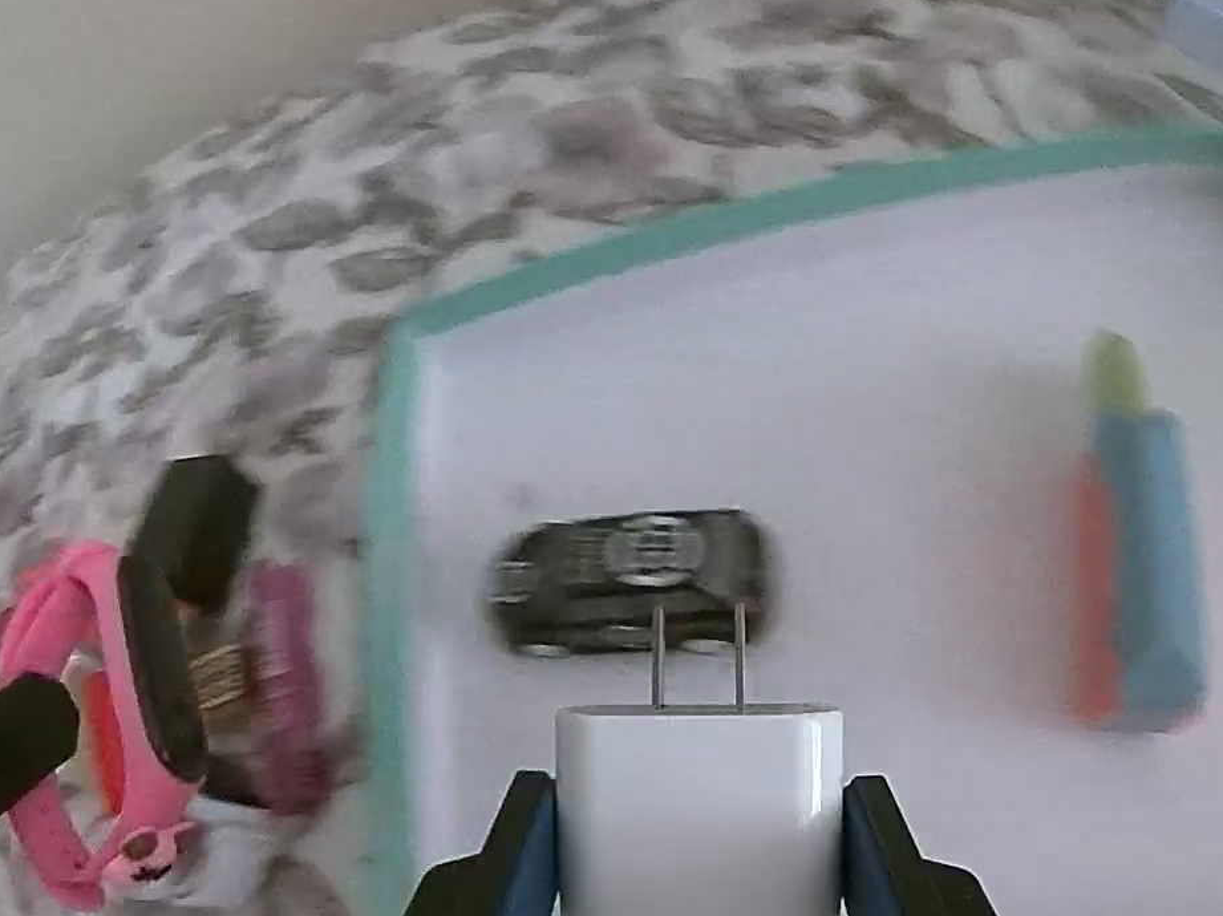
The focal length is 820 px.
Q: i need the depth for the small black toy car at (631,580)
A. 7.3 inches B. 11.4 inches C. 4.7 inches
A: A
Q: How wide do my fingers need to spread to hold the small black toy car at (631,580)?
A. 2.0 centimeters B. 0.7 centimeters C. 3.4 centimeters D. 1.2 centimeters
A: C
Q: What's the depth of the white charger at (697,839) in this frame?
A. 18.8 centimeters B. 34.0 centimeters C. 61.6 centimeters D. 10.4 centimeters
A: D
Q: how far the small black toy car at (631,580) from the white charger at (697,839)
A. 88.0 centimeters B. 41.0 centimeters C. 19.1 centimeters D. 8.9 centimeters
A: D
